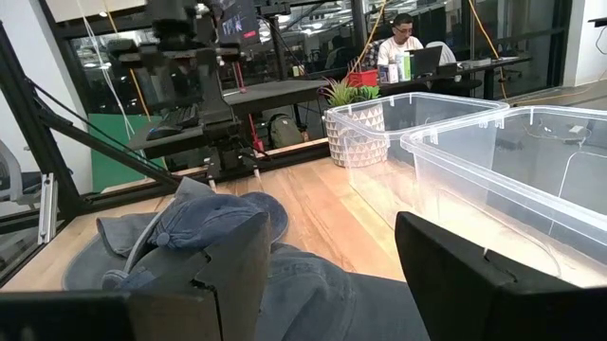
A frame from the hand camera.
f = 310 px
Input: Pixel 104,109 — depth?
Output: 150.2 in
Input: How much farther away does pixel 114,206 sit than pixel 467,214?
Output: 18.6 in
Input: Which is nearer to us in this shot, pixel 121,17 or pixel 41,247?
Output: Pixel 41,247
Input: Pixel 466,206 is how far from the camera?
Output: 10.6 in
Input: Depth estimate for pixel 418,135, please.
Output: 13.5 in
